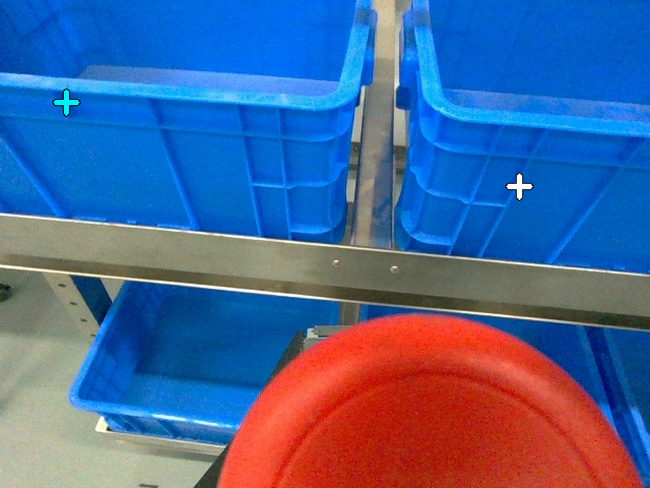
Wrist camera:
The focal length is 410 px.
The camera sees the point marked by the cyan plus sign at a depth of 0.293 metres.
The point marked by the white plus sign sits 0.309 metres from the camera.
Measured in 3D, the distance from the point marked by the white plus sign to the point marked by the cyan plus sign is 0.338 metres.
